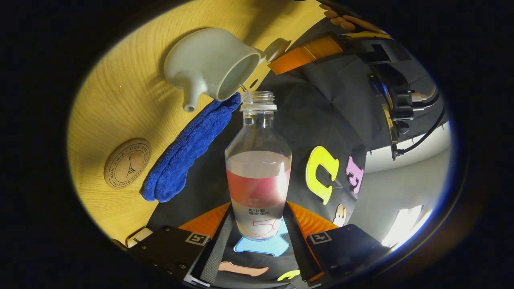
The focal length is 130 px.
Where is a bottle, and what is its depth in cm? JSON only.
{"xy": [258, 151], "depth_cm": 8.9}
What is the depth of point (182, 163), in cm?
24.8
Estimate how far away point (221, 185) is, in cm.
43.2
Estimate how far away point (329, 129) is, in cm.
70.7
